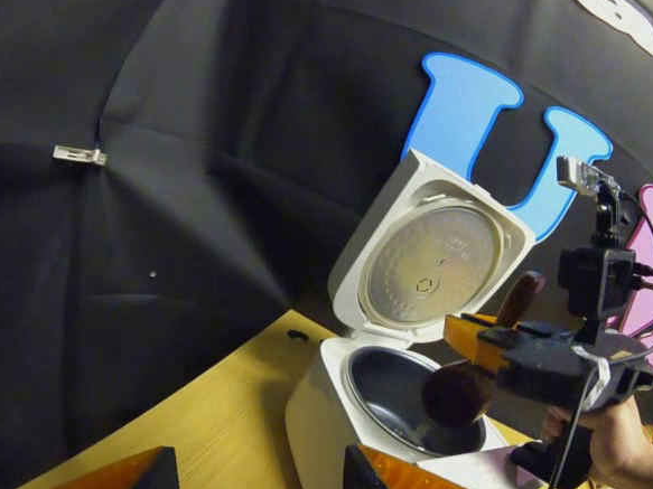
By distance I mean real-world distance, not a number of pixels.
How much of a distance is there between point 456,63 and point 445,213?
0.322 metres

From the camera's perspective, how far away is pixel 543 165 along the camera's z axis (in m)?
0.496

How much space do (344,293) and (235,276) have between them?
38.5 centimetres

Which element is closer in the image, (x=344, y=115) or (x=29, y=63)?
(x=29, y=63)

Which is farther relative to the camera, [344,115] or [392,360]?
[344,115]

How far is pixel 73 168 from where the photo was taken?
46.9cm

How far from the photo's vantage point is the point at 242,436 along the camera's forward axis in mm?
357

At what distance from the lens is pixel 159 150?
0.585 meters

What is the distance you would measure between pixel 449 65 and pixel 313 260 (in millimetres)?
480

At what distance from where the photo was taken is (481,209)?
400mm

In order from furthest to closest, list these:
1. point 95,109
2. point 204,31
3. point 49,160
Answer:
point 204,31 → point 95,109 → point 49,160

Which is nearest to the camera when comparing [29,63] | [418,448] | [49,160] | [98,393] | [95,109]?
[418,448]

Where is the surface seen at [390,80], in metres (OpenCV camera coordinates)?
(0.114, -0.308, 0.530)

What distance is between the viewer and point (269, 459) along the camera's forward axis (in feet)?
1.108

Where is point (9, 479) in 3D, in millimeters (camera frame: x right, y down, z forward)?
(-672, 561, 374)

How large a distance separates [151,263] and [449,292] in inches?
21.55

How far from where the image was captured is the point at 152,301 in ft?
2.197

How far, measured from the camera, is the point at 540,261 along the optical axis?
54.2cm

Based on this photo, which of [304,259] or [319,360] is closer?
[319,360]

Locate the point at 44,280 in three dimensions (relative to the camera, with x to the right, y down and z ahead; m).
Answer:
(-0.468, 0.051, 0.464)

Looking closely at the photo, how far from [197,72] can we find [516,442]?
1086 mm

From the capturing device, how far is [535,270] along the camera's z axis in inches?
21.56

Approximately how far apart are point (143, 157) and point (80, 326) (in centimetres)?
38.3
